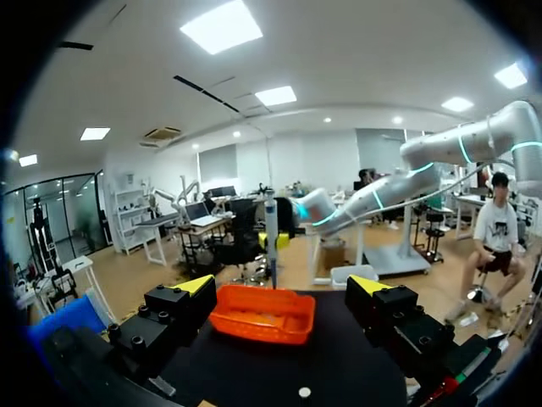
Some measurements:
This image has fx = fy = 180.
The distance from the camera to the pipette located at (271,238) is 363 millimetres.
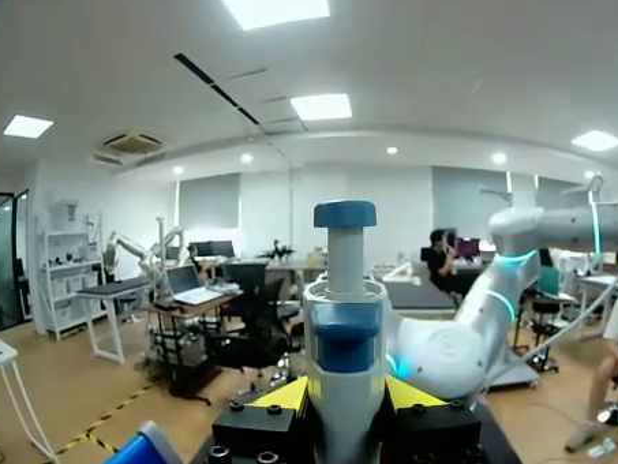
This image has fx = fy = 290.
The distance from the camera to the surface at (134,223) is 4871 millimetres.
